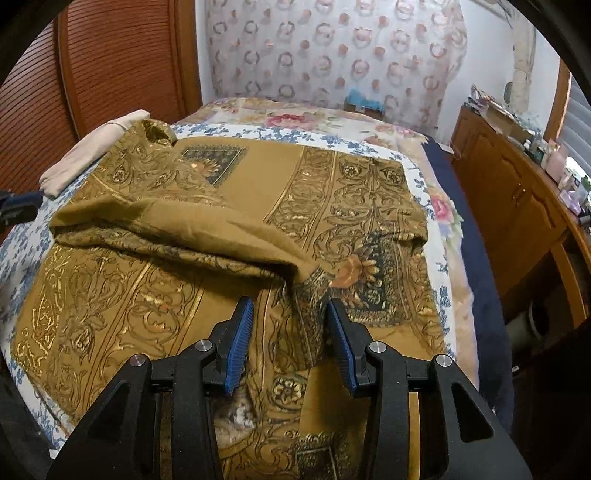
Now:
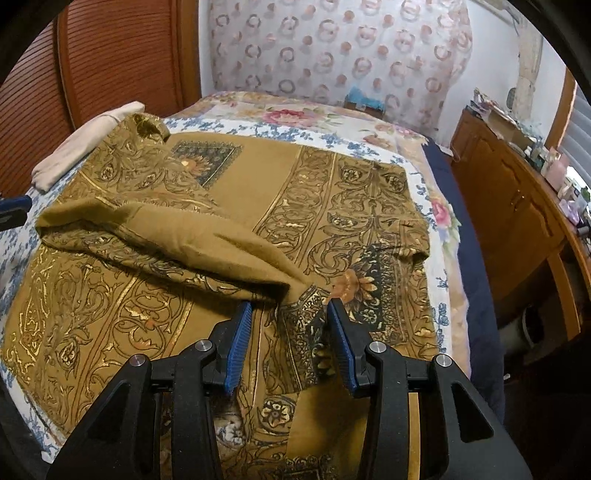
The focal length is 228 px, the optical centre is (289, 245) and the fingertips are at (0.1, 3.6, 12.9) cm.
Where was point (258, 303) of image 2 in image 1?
[265, 280]
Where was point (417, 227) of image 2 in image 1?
[415, 215]
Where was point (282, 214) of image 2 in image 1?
[288, 208]
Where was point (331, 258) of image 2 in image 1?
[335, 245]
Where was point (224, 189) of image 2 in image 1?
[232, 189]
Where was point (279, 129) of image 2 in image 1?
[281, 132]
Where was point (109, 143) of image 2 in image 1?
[120, 147]
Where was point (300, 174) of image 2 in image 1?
[303, 172]
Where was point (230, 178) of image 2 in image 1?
[238, 177]
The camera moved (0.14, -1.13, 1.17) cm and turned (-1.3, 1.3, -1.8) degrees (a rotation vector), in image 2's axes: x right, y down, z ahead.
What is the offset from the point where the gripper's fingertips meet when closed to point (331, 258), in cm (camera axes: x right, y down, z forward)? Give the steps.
Same point in image 1: (335, 245)
Lens distortion: small
Corrected for the turn = (335, 245) rotated by (1.3, -1.3, 1.8) degrees = (330, 241)
Disparity in y = 241 - 258 = -17 px
Pixels from centre = 241 - 245 = -4 px
Depth = (focal length * move down - pixels from centre * move ahead) / disparity = (228 * (-1.13) - (-4) * 1.17) / (-17) = (-257.64 - (-4.68)) / (-17) = -252.96 / (-17) = 14.9 cm
Right of the camera = (x - centre x) * depth / focal length = (331 - 289) * 14.9 / 228 = 2.7 cm
Down from the camera = (y - centre y) * depth / focal length = (258 - 245) * 14.9 / 228 = 0.8 cm
From the fingertips = (right, down, depth) - fingertips = (2.7, 0.8, 14.9) - (0.1, 3.6, 12.9) = (2.6, -2.8, 2.0) cm
If I closed now, would that point be between the fingertips? no
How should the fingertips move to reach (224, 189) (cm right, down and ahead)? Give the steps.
Same point in image 1: (232, 189)
Lens distortion: small
Corrected for the turn = (232, 189) rotated by (1.3, -1.3, 1.8) degrees = (228, 181)
Disparity in y = 181 - 189 = -8 px, too small to triangulate
Depth by eye: about 19.2 cm
Right of the camera: about -5.8 cm
Down from the camera: about -4.9 cm
From the fingertips = (right, down, depth) - fingertips = (-5.8, -4.9, 19.2) - (0.1, 3.6, 12.9) = (-5.9, -8.5, 6.3) cm
If I closed now, would that point be between the fingertips? no
